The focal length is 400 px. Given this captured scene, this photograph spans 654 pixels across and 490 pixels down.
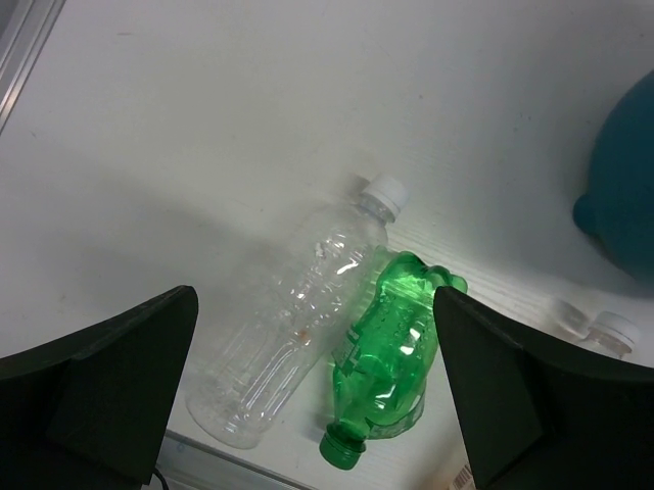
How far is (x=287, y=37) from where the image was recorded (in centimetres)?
31.6

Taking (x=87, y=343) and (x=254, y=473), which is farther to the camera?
(x=254, y=473)

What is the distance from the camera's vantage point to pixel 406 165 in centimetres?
32.0

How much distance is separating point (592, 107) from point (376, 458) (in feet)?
1.11

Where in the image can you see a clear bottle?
[291,327]

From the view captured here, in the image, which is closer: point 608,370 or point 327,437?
point 608,370

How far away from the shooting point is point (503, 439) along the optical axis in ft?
0.30

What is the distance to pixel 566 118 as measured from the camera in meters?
0.33

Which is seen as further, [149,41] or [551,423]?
[149,41]

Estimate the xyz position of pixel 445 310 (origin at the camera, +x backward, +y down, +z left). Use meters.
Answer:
(-0.138, 0.021, -0.040)

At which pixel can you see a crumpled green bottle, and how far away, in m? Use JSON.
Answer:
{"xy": [393, 347], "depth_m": 0.267}

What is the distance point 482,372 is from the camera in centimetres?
10.3

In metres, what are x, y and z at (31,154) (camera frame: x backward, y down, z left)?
(-0.301, -0.073, 0.228)

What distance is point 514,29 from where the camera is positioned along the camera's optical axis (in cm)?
32.8

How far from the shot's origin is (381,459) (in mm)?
314

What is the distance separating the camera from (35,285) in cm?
29.8

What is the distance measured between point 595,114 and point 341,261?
0.809ft

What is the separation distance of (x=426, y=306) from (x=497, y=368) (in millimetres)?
175

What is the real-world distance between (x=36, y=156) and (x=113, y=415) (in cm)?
29.1
